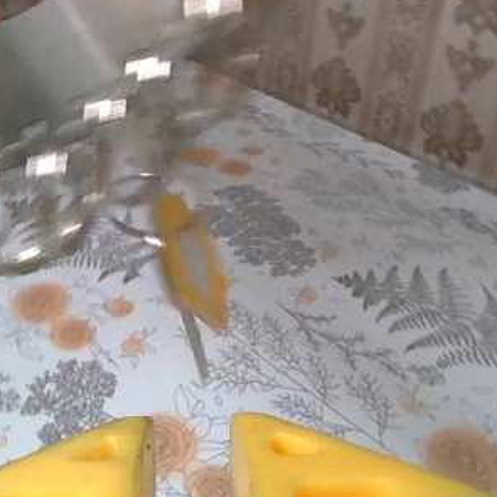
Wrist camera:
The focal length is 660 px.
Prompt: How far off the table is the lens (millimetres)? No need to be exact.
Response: The camera is at 327 mm.

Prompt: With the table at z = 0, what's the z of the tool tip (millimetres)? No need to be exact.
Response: I'd estimate 246 mm.

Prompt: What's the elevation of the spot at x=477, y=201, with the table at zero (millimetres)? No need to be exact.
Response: Its height is 0 mm.

